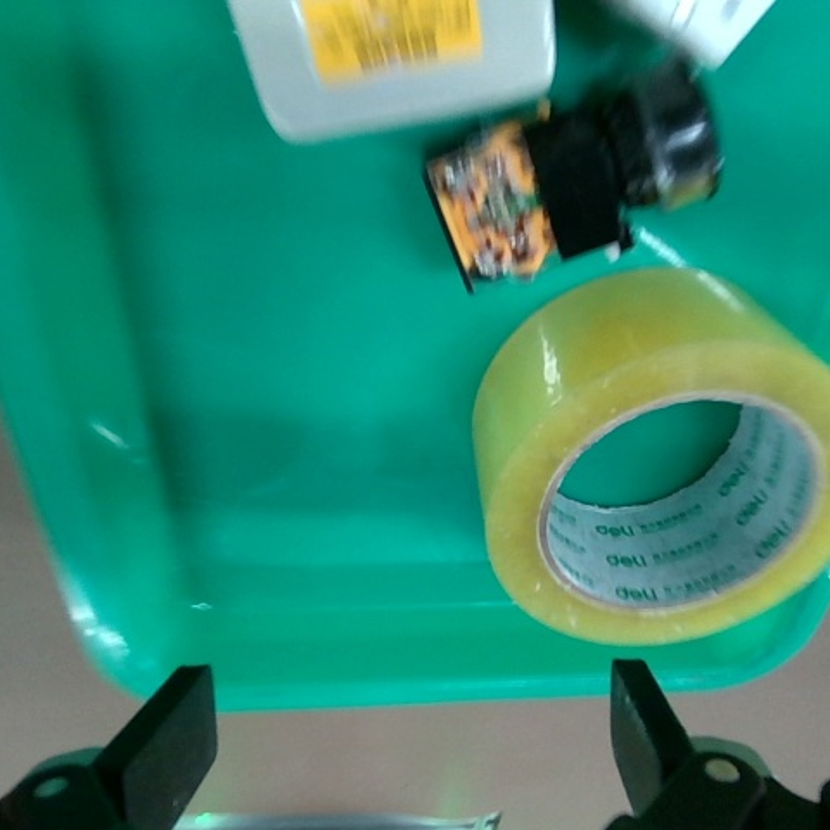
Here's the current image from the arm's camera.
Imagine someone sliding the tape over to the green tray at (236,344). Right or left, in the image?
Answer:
left
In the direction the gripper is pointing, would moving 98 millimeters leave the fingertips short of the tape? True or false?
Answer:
false
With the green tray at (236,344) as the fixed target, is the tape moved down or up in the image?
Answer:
up
